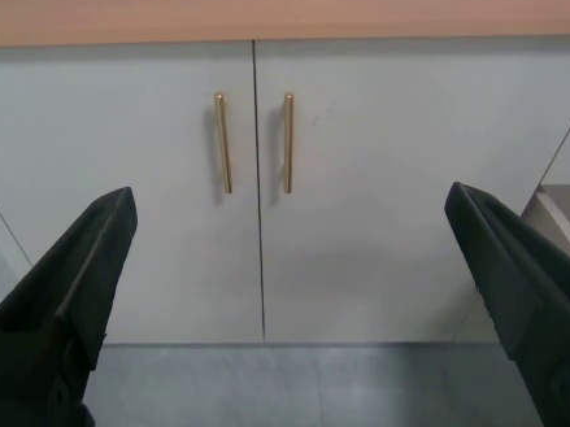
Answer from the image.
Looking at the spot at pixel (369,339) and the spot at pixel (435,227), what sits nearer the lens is the spot at pixel (435,227).
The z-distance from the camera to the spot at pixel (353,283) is 77.7 cm.
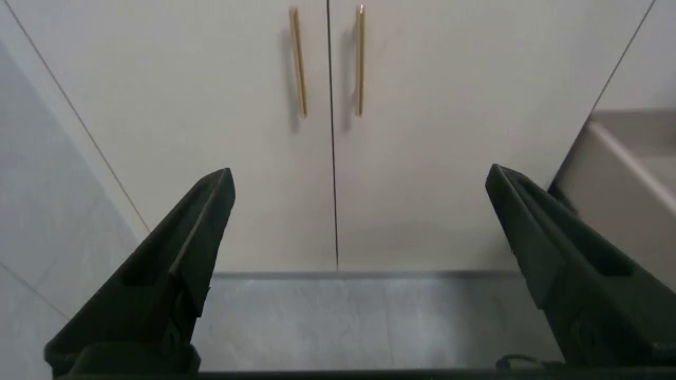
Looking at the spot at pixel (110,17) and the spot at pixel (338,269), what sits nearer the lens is the spot at pixel (110,17).
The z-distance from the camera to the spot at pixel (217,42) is 44.7 cm.
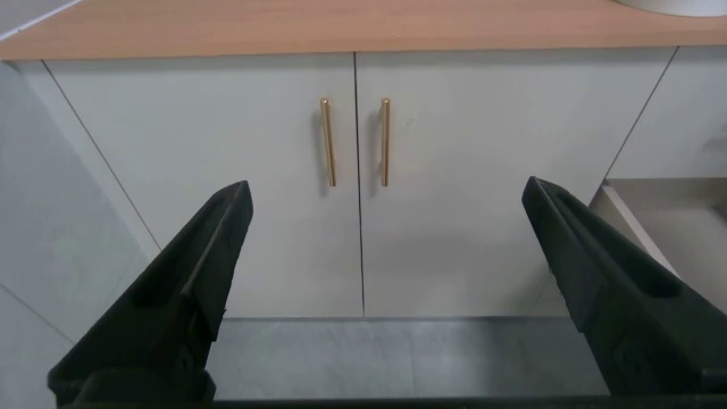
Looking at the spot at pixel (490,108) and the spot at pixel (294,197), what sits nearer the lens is the spot at pixel (490,108).
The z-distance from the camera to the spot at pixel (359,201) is 63.7 cm.
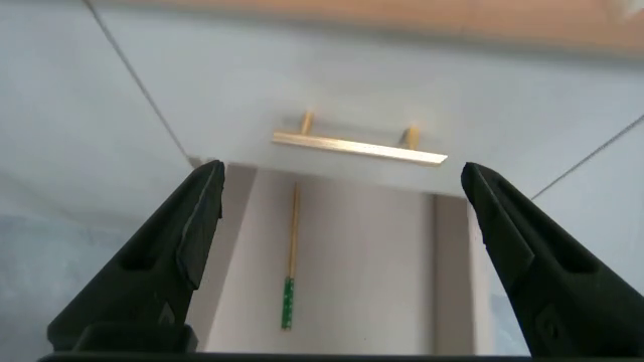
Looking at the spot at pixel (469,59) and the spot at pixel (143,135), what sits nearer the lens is the spot at pixel (469,59).
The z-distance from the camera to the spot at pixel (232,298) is 48.6 cm.
